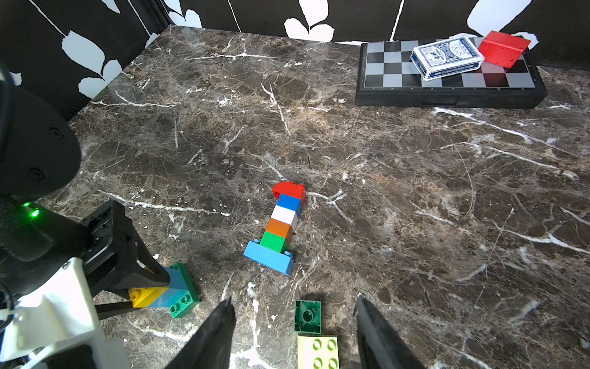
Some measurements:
1. Along the approach direction, how far is the cream brick at pixel (318,352) past the fingertips?
I'd say 0.070 m.
2. Along the approach direction, how far is the dark green brick at pixel (307,315) past the fingertips?
I'd say 0.099 m.
3. Relative to the gripper, how far over to the left or right is the cream brick at pixel (318,352)?
For the cream brick at pixel (318,352): 0.028 m right.
4. Figure out whether the dark green brick at pixel (307,315) lies left or right of the hand.
Right, that's it.
5. To aim straight at the cream brick at pixel (318,352), how far up or down in the gripper frame should the gripper travel?
It's 0.169 m down.
6. In the gripper frame, what's the up/down move from the current aim to the dark green brick at pixel (307,315)?
Jog 0.153 m down.
